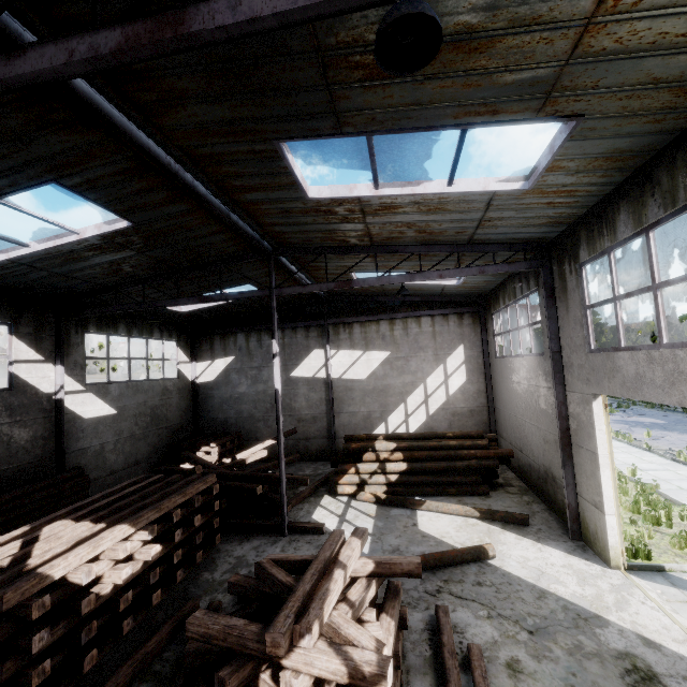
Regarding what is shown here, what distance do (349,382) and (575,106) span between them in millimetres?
14756

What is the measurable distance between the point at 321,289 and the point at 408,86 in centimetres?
648

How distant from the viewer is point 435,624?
6371mm

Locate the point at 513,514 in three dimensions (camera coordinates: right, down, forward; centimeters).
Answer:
(493, 496, 995)

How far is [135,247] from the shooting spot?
30.3ft

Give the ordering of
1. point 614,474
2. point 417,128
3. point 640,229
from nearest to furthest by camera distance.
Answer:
point 417,128, point 640,229, point 614,474

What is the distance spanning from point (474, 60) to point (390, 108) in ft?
3.84

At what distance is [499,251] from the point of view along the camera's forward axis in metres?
9.62

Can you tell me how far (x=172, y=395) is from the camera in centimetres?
1773

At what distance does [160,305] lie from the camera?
1133cm

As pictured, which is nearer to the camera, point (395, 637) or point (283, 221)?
point (395, 637)

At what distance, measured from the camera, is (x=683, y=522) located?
9648mm

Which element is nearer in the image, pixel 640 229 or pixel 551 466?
pixel 640 229

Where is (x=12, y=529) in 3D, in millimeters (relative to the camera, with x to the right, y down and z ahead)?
(-8940, 5028, 9273)

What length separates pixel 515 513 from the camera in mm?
9953

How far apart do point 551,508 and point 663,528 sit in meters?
2.63

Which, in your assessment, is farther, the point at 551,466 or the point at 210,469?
the point at 210,469

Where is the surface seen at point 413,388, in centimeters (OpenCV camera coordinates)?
(358, 227, 1750)

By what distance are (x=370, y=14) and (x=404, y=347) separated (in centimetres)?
1496

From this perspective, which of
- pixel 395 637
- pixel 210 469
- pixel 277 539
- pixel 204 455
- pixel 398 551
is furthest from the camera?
pixel 204 455

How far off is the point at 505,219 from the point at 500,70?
14.8 ft

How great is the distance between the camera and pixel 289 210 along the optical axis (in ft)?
26.5

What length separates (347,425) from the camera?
17969 mm
